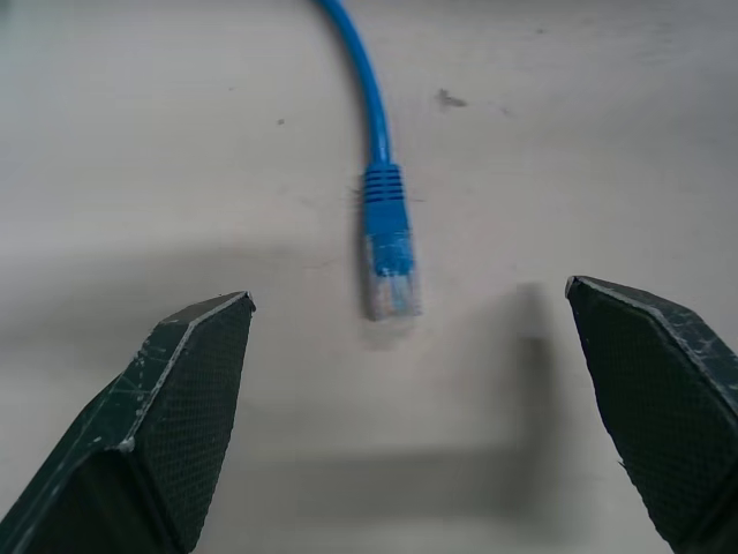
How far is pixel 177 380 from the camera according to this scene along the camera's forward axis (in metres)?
0.07

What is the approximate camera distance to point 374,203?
11.2 centimetres

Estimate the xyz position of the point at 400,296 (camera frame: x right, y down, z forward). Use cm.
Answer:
(0.8, 0.4, 10.7)

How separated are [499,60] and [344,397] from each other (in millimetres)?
101

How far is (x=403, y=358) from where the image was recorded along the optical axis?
0.346 ft

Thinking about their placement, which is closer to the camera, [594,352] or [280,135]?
[594,352]

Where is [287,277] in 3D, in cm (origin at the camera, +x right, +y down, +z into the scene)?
(-2.0, 0.0, 11.2)

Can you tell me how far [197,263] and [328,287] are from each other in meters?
0.03

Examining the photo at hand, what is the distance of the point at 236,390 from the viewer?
88 mm

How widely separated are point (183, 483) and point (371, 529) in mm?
45

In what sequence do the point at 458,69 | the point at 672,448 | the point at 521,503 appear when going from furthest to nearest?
the point at 458,69
the point at 521,503
the point at 672,448

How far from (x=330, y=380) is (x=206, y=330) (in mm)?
37

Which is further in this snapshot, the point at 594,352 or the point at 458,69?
the point at 458,69

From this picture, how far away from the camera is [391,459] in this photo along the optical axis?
0.323 feet

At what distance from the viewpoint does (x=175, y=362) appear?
66mm

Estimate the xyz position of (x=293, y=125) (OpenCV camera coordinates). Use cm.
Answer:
(-2.1, -4.2, 12.4)

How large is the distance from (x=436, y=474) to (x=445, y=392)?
17 mm

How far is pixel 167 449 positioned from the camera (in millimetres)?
62

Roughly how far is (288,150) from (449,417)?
0.08m

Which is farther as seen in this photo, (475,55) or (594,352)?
(475,55)

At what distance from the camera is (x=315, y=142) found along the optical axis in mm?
122

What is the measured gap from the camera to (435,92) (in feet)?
0.41

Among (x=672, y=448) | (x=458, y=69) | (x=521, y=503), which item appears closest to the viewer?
(x=672, y=448)
